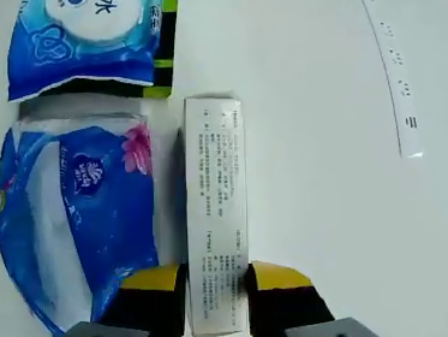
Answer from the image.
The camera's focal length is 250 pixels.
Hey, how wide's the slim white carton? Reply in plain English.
A grasp on the slim white carton requires a jaw opening of about 2.7 centimetres.
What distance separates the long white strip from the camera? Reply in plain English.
In this image, the depth of the long white strip is roughly 23.7 centimetres.
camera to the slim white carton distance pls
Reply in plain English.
The estimated depth of the slim white carton from the camera is 10.9 centimetres.
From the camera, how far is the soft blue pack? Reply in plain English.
The depth of the soft blue pack is 9.8 centimetres.
